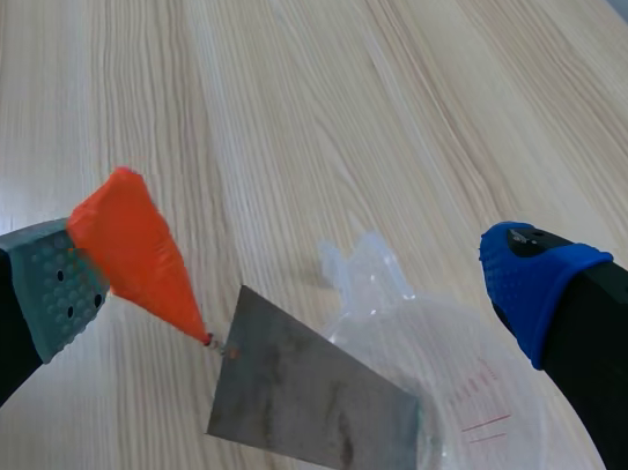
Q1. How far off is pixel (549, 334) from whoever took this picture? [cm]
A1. Around 9.0 cm

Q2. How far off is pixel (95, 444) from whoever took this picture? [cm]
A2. Around 23.8 cm

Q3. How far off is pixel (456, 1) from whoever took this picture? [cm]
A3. Around 41.9 cm

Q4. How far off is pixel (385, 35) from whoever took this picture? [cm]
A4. Around 39.3 cm

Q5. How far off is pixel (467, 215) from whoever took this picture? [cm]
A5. Around 30.5 cm

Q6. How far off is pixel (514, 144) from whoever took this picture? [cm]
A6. Around 33.6 cm

